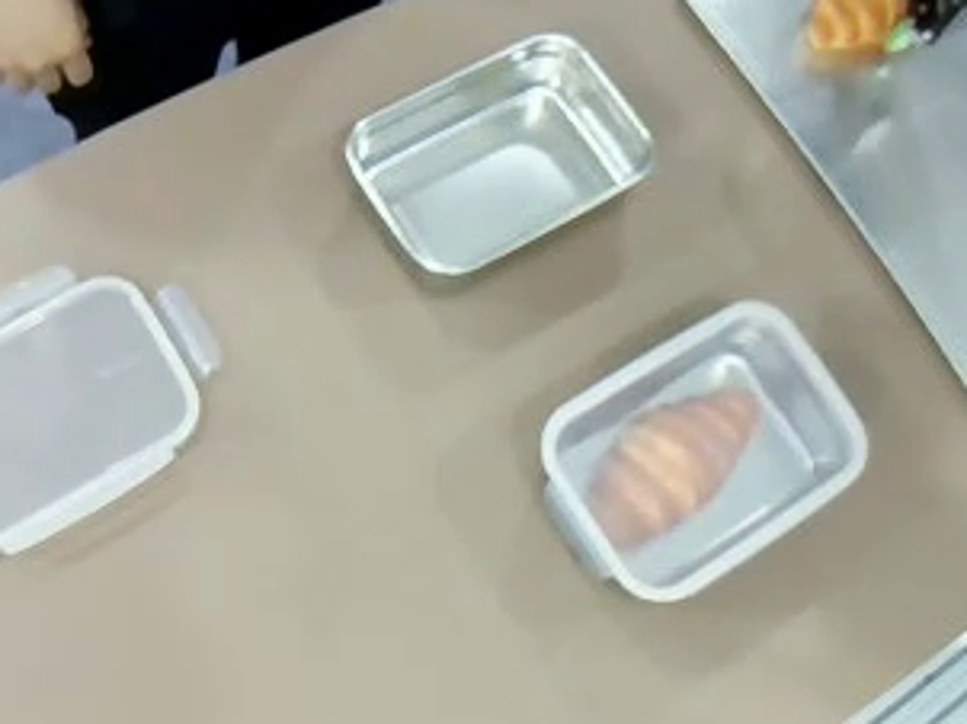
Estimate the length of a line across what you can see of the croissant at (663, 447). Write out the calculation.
Physical size ~ 6.8 cm
Opposite edges: (636, 420), (713, 497)
Size in the image = sqrt((713 - 636)**2 + (497 - 420)**2) = 109 px
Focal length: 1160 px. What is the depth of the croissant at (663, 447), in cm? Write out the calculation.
Distance = focal length * physical size / size in the image = 1160 * 6.8 / 109 = 72.4 cm
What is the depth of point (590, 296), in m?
0.766
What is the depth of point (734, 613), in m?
0.722
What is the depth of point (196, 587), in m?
0.692
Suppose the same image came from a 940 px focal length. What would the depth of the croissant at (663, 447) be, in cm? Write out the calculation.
Distance = focal length * physical size / size in the image = 940 * 6.8 / 109 = 58.6 cm
